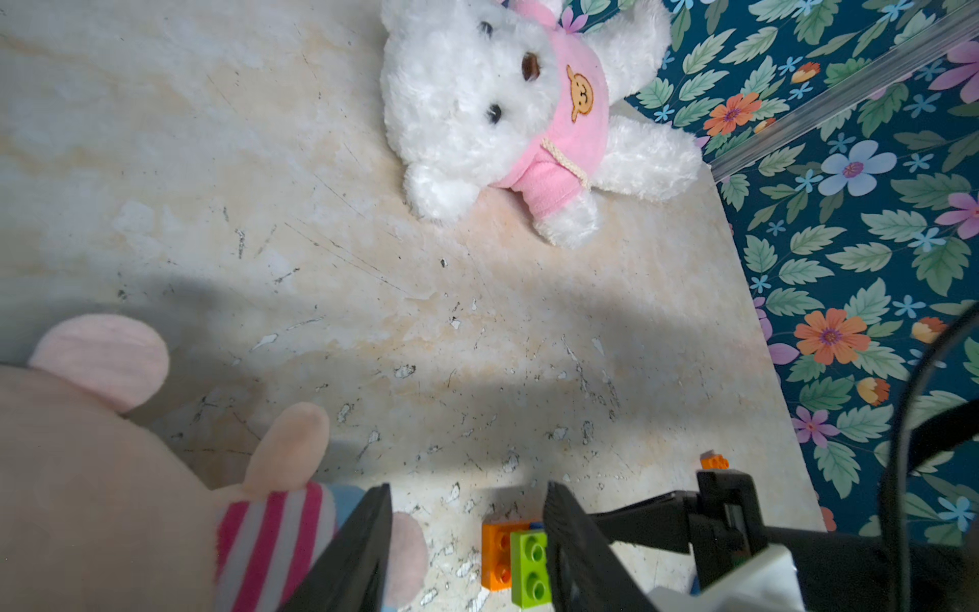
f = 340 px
Input: With two side-by-side cameras at this spot, which would have the bigger pixel offset between views: the striped pink pig plush at (120, 536) or the orange brick at (497, 577)?
Output: The striped pink pig plush.
Input: If this image were rotated 180 degrees, which side of the striped pink pig plush at (120, 536) would the gripper be on, right or left?
Output: Left.
Input: With x increasing toward the image's left edge, which of the striped pink pig plush at (120, 536) or the orange brick at (497, 577) has the larger x?
Output: The striped pink pig plush.
Input: If the green brick at (528, 542) were perfectly sharp in this shot, would any blur on the striped pink pig plush at (120, 536) come from it being behind the focus or in front of the focus?
Output: In front of the focus.
